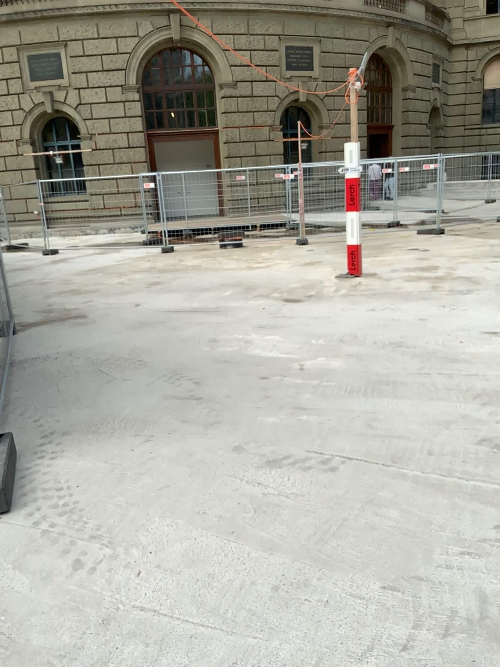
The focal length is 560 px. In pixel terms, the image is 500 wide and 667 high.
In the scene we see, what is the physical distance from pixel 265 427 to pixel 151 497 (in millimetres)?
962

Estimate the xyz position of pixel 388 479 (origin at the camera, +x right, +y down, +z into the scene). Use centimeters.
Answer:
(68, 73, 275)

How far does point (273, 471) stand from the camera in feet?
9.48

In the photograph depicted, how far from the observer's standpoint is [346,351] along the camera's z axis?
16.1 ft

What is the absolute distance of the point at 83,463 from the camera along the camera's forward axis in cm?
306

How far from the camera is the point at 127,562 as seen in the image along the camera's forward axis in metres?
2.24

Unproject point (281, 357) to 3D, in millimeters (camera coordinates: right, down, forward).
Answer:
(262, 221, 4836)

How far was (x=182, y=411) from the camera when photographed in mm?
3744

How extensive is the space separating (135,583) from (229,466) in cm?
93

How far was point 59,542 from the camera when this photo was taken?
2.39 meters

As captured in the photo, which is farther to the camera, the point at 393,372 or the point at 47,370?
the point at 47,370

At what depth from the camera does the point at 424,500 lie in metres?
2.55

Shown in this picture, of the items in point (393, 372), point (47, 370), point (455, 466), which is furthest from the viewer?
point (47, 370)

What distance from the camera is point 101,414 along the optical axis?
12.3 ft

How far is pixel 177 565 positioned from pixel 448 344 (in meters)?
3.53

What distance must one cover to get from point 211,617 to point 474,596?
36.6 inches

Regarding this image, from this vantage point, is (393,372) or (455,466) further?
(393,372)

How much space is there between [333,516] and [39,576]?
124 cm

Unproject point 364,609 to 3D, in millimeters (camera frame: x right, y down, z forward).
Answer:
(393, 964, 1931)

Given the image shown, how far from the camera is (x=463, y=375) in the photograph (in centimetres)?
416

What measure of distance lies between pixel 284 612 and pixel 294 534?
0.44 metres

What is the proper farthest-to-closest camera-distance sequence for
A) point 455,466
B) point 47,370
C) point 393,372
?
point 47,370 → point 393,372 → point 455,466
